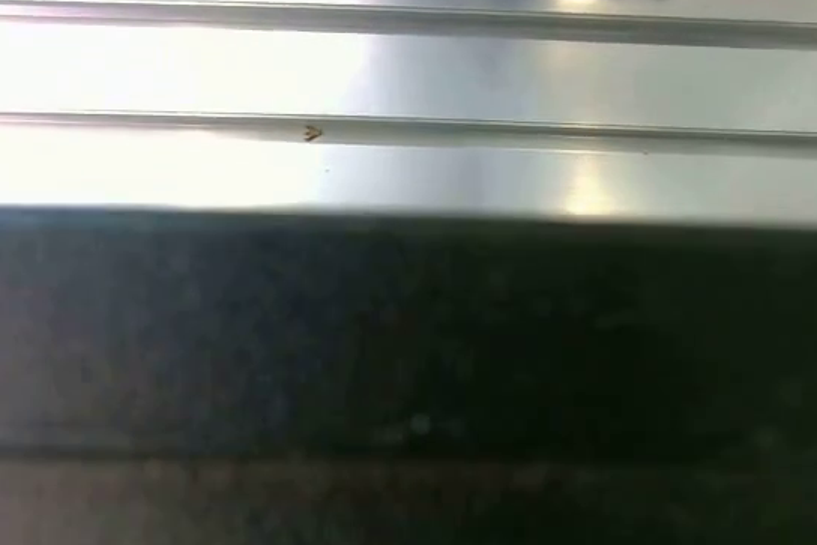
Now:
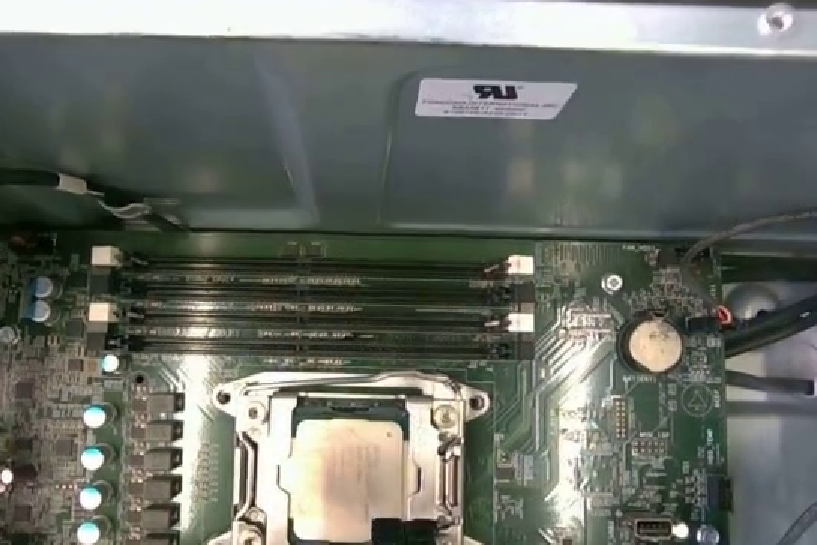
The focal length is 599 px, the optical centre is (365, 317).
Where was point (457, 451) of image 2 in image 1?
out of view
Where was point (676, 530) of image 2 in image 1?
out of view
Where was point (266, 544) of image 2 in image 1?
out of view
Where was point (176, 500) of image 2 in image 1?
out of view
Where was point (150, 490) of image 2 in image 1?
out of view
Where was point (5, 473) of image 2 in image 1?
out of view
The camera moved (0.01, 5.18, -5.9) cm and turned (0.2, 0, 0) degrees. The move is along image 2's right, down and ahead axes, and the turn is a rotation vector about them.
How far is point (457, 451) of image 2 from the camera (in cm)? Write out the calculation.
Match in image 1: out of view, so can't triangulate
Depth ≈ 21.6 cm
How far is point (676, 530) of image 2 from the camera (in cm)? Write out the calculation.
Match in image 1: out of view, so can't triangulate
Depth ≈ 20.8 cm
